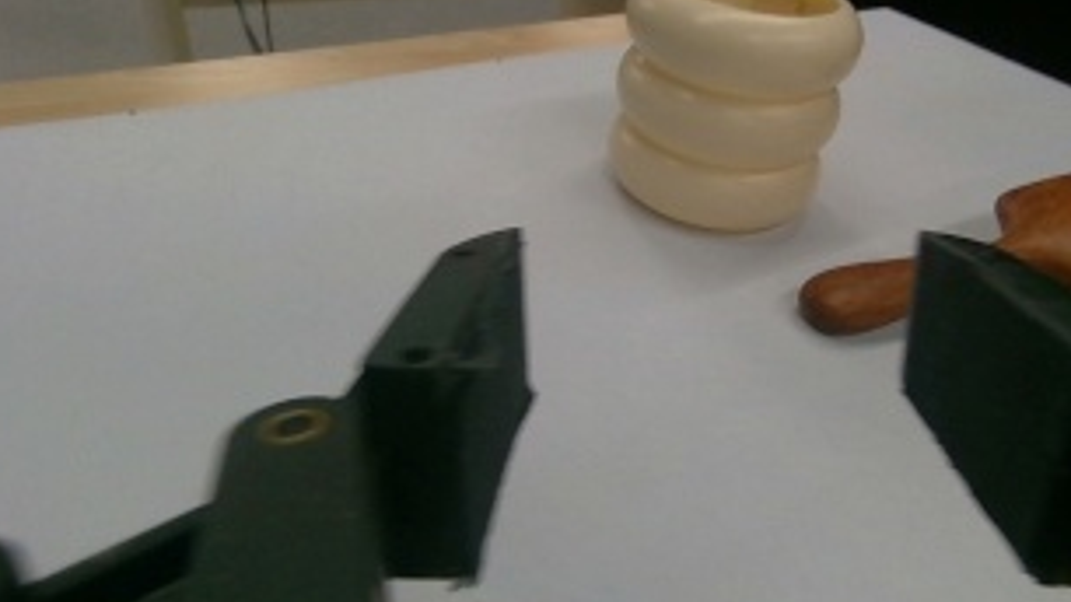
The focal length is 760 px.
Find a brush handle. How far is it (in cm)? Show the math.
Pixel: (855, 295)
Opposite edges: (853, 264), (863, 329)
Size in pixels = √((863 - 853)² + (329 - 264)²) = 66 px
Real size ≈ 2.7 cm
Depth = focal length × real size / size in pixels = 760 × 2.7 / 66 = 31.1 cm
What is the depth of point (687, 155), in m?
0.33
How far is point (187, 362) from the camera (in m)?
0.25
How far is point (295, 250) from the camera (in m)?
0.30
